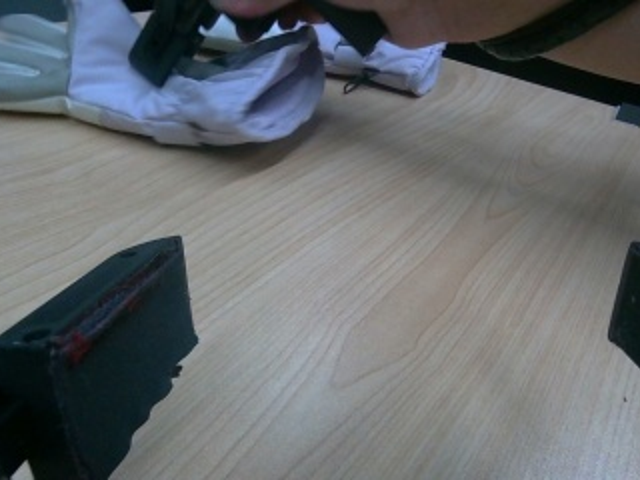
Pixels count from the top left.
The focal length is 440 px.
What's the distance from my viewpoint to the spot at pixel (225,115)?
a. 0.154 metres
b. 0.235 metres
b.

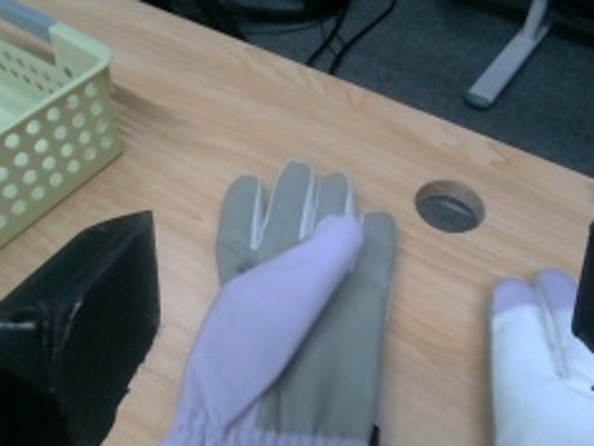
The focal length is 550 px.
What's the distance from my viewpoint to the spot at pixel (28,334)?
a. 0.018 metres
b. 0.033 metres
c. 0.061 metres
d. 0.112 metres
c.

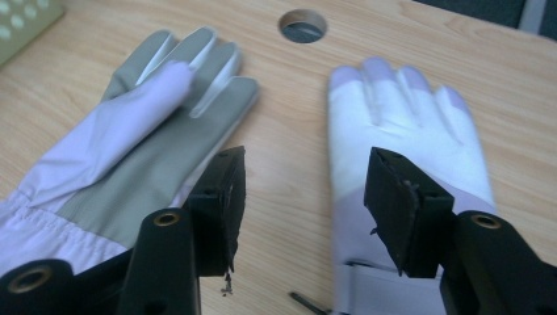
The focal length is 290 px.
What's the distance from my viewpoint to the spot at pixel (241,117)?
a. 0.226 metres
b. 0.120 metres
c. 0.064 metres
a.

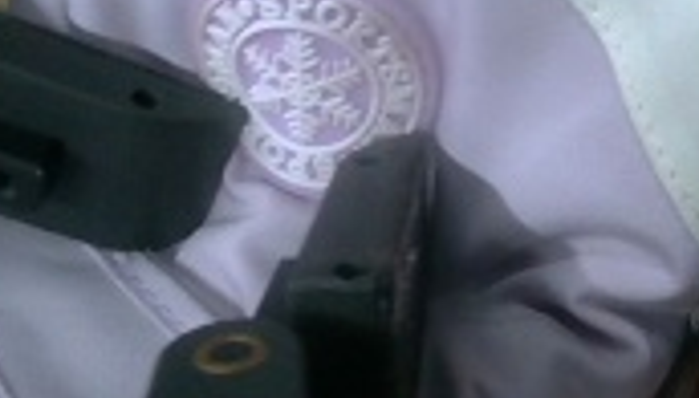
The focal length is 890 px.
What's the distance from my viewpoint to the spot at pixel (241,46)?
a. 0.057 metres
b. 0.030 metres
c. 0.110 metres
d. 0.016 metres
c.

